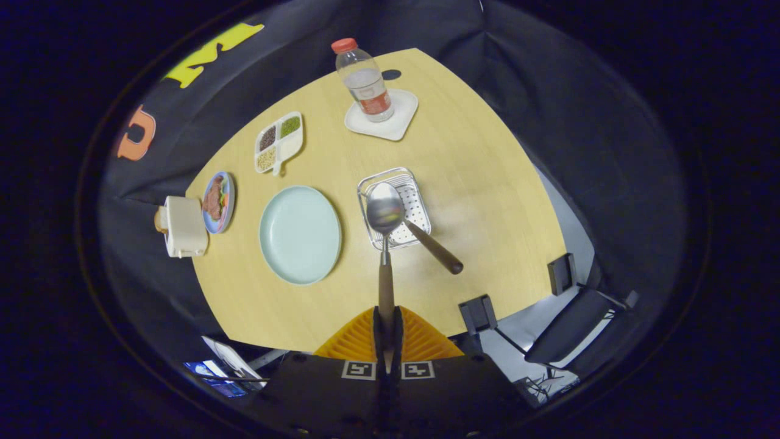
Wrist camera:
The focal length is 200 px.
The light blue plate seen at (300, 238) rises 0.019 m from the table.
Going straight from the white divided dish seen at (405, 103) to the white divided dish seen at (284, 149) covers 0.295 m.
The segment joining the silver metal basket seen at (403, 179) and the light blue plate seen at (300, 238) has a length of 0.236 m.
